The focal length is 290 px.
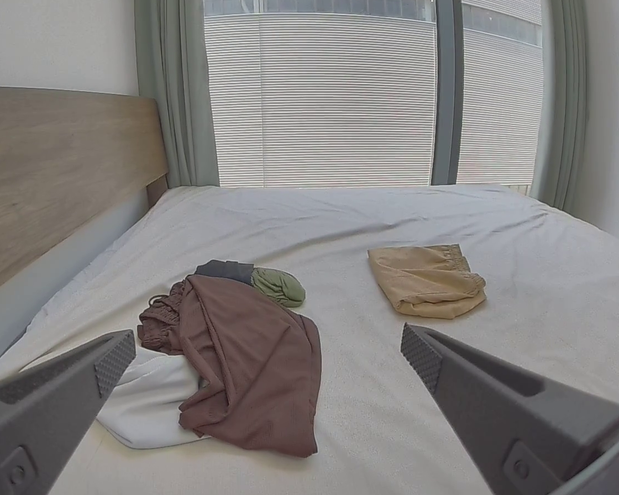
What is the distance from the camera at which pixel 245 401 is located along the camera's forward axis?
14.63 inches

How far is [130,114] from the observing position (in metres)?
0.908

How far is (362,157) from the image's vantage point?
1.603 metres

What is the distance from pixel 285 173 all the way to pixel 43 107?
1.224m

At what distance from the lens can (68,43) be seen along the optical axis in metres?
0.524

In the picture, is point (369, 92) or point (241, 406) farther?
point (369, 92)

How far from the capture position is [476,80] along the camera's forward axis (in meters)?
1.419

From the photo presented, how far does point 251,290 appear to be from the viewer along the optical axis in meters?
0.578

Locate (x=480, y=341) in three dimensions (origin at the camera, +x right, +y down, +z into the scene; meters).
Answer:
(0.330, 0.190, 0.523)

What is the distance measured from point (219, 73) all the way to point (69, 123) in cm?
94.5

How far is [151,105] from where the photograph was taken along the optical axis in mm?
1093

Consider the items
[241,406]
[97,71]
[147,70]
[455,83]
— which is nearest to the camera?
[241,406]

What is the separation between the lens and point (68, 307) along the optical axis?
18.87 inches

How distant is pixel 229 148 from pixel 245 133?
0.123 metres

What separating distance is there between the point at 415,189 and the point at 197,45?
1.330 m

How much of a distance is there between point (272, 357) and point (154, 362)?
177 millimetres

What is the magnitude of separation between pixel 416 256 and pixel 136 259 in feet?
2.460

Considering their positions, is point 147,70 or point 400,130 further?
point 400,130

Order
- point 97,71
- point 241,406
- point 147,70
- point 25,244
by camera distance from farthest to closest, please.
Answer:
point 147,70, point 97,71, point 25,244, point 241,406

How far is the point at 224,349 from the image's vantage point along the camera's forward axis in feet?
1.340

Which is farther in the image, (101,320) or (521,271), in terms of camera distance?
(521,271)

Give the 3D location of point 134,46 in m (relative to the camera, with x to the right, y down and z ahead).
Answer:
(-0.817, -0.935, 0.974)

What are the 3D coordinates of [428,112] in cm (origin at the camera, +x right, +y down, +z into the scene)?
(74.5, -77.5, 156.2)
